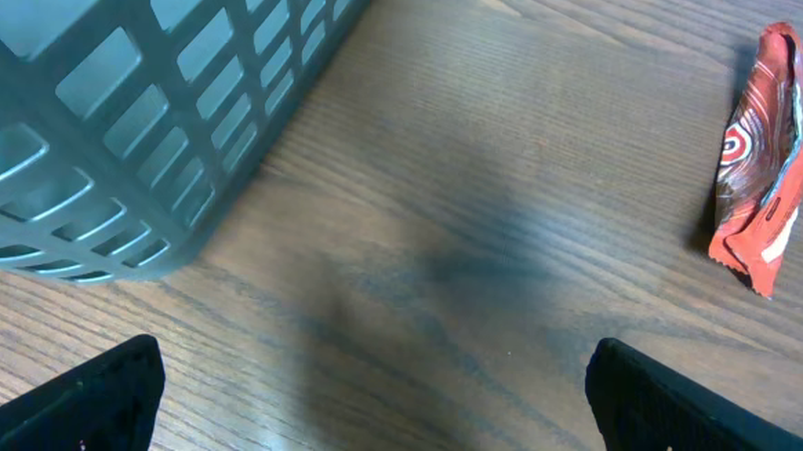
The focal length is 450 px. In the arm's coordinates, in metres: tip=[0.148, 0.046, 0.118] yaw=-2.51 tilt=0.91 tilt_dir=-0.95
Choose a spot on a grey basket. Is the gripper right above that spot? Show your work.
Grey basket: at (181, 84)
Spot straight below the gripper: (363, 395)
Gap right in the picture ≈ -0.061 m
Gap up in the picture ≈ 0.084 m
Picture right, in the arm's axes = (cos(yaw), sin(yaw)) = (cos(-2.51), sin(-2.51)) = (-0.807, -0.590)
Picture up, in the arm's axes = (-sin(yaw), cos(yaw)) = (0.590, -0.807)
Move = gap right × picture right + gap up × picture up = -0.061 × (-0.807, -0.590) + 0.084 × (0.590, -0.807) = (0.099, -0.032) m
New position = tip + move = (0.148, 0.046) + (0.099, -0.032) = (0.247, 0.014) m
Distance to move = √(0.099² + (-0.032)²) = 0.104 m
Lined up (within 0.02 m)? 0.104 ≥ 0.02, so no
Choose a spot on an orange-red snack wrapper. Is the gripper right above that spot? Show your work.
Orange-red snack wrapper: at (766, 148)
Spot straight below the gripper: (363, 395)
Gap right in the picture ≈ 0.219 m
Gap up in the picture ≈ 0.126 m
Picture right, in the arm's axes = (cos(yaw), sin(yaw)) = (cos(-2.51), sin(-2.51)) = (-0.807, -0.590)
Picture up, in the arm's axes = (-sin(yaw), cos(yaw)) = (0.590, -0.807)
Move = gap right × picture right + gap up × picture up = 0.219 × (-0.807, -0.590) + 0.126 × (0.590, -0.807) = (-0.102, -0.231) m
New position = tip + move = (0.148, 0.046) + (-0.102, -0.231) = (0.046, -0.185) m
Distance to move = √((-0.102)² + (-0.231)²) = 0.253 m
Lined up (within 0.02 m)? 0.253 ≥ 0.02, so no
